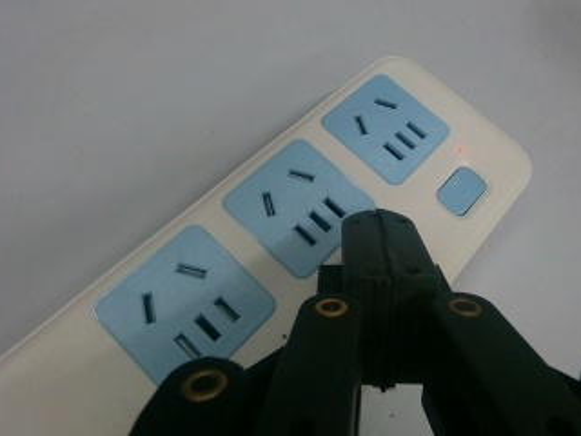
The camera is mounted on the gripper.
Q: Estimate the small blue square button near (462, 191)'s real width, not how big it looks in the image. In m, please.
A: About 0.012 m
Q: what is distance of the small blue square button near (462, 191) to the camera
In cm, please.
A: About 12.9 cm
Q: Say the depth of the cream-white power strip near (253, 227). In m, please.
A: About 0.112 m
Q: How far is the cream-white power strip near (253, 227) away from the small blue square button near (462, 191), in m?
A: About 0.068 m
